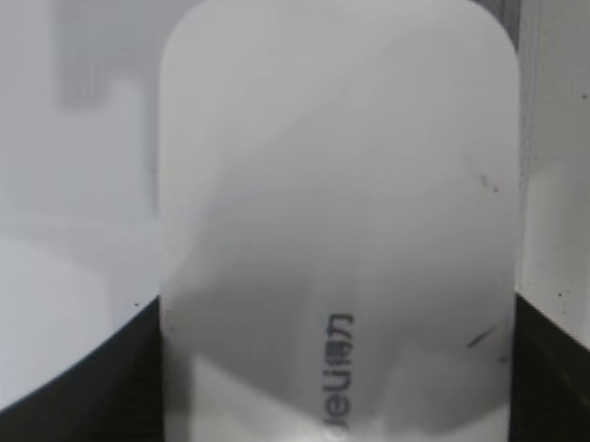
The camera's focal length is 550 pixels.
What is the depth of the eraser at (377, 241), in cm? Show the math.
True size ~ 6.1 cm
Endpoints: (161, 241), (517, 241)
Size in pixels = 517 - 161 = 356 px
Depth = focal length * true size / size in pixels = 550 * 6.1 / 356 = 9.4 cm
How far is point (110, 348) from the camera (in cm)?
9.0
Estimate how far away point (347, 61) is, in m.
0.093
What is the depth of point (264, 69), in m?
0.093
